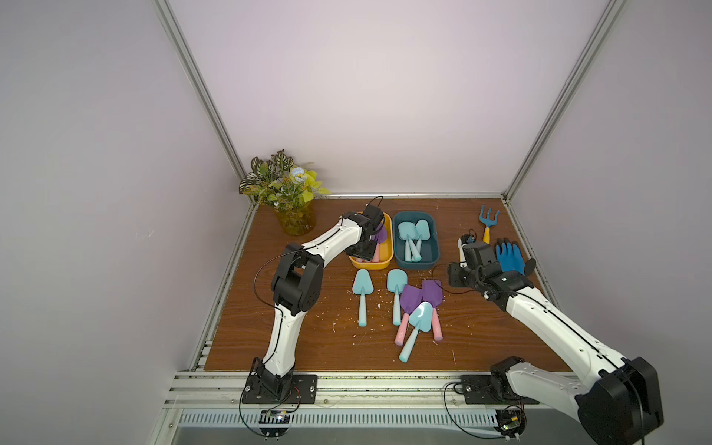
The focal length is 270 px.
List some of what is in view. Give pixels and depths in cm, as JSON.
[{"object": "dark teal storage box", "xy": [431, 251], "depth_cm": 102.7}, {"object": "teal shovel eleventh", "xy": [422, 226], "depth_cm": 108.9}, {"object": "aluminium front rail", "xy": [353, 391], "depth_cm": 76.5}, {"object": "potted green plant vase", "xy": [291, 190], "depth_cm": 99.0}]
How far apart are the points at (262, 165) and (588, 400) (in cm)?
104.2
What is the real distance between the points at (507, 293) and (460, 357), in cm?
36.7
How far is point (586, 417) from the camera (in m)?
0.428
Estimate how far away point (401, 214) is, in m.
1.079
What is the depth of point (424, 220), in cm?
109.4
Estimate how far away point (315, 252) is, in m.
0.578
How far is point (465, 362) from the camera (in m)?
0.798
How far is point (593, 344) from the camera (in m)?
0.439
